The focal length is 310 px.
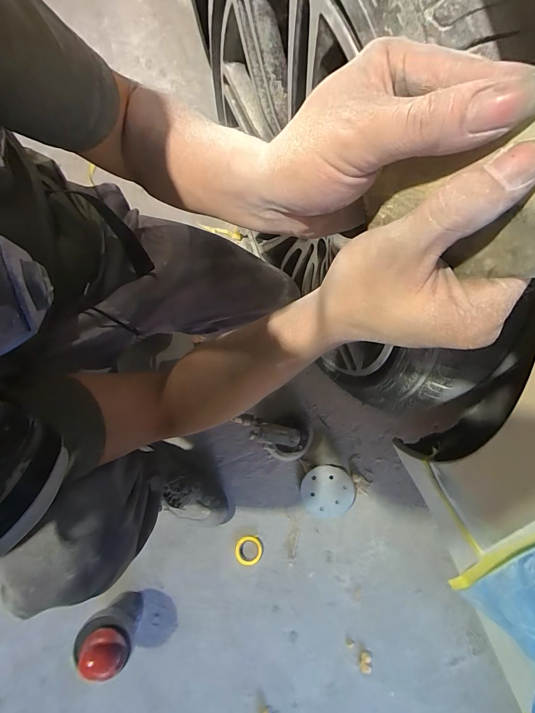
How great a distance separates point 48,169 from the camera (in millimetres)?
424

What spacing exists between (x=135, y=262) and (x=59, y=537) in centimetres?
36.1

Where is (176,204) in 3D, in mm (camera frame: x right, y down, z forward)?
(-92, -153, 317)

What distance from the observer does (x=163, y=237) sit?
493 millimetres

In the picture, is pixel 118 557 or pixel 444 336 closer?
pixel 444 336

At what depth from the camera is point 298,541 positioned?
70.1 centimetres

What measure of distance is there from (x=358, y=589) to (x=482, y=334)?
741mm

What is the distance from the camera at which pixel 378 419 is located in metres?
0.753

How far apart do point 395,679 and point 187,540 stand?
49.5cm

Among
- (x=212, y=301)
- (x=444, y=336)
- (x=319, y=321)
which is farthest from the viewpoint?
(x=212, y=301)

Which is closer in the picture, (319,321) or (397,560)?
(319,321)

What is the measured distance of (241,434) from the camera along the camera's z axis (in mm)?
737

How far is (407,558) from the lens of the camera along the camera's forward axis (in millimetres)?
677

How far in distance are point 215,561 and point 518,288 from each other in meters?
0.750

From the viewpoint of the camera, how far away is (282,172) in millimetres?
166

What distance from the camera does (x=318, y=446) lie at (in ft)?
2.404

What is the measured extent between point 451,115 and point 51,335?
435 mm

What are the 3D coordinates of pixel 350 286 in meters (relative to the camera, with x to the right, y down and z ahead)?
(0.044, -0.037, 0.165)

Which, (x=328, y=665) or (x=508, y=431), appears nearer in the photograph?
(x=508, y=431)

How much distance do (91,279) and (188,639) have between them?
2.537 feet

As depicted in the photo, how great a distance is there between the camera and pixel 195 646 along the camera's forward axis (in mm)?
675

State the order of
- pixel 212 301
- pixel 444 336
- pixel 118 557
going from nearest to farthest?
pixel 444 336
pixel 118 557
pixel 212 301

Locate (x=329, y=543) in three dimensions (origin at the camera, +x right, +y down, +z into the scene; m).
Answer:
(0.136, 0.409, 0.690)
